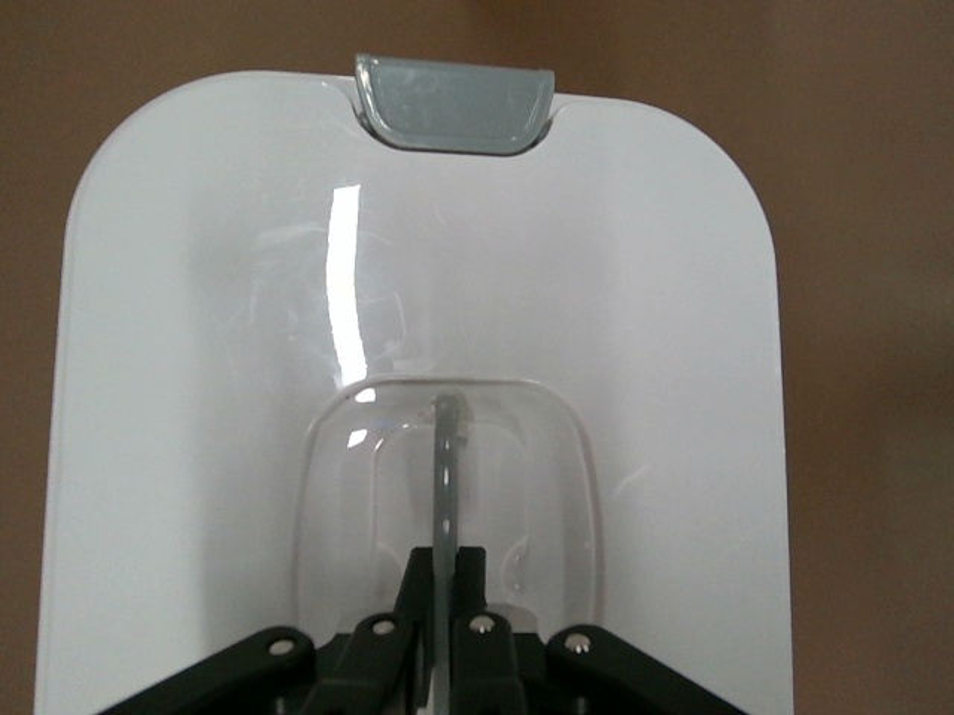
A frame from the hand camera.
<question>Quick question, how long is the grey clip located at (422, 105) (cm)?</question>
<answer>6.1 cm</answer>
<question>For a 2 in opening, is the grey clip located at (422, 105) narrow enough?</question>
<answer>yes</answer>
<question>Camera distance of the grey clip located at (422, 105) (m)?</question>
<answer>0.187 m</answer>
